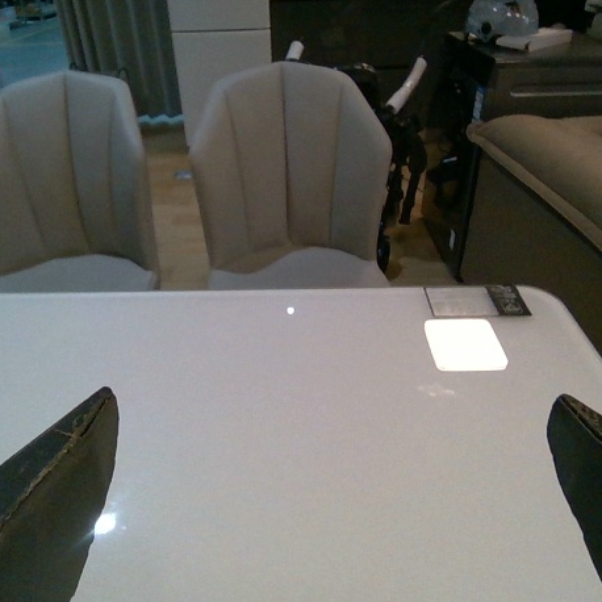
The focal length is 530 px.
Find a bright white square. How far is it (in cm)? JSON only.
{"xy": [463, 345], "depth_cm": 68.3}
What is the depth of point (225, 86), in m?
1.075
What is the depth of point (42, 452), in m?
0.079
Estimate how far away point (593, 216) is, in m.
1.183
